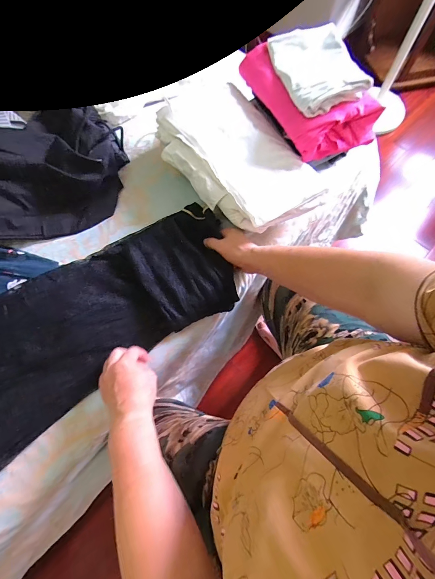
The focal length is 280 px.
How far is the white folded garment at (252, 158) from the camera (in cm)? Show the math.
Opposite edges: (175, 97), (291, 218)
True size ≈ 34.0 cm
Size in the image = √((291 - 175)² + (218 - 97)²) = 168 px
Depth = focal length · true size / size in the image = 280 · 34.0 / 168 = 56.7 cm
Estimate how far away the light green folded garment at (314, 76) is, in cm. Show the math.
Opposite edges: (279, 34), (326, 112)
True size ≈ 17.9 cm
Size in the image = √((326 - 279)² + (112 - 34)²) = 91 px
Depth = focal length · true size / size in the image = 280 · 17.9 / 91 = 55.1 cm
